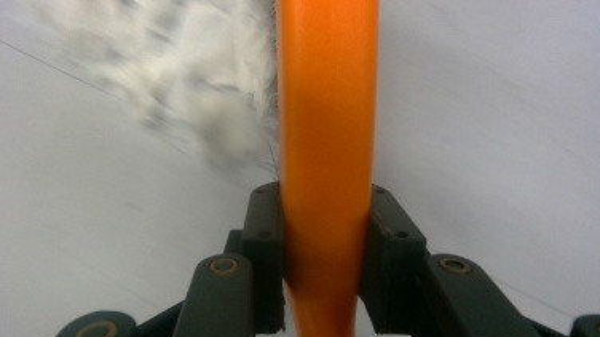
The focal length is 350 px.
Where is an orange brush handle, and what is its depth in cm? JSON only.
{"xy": [326, 27], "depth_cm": 7.4}
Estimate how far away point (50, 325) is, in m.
0.203
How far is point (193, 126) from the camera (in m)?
0.165
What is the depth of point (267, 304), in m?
0.078
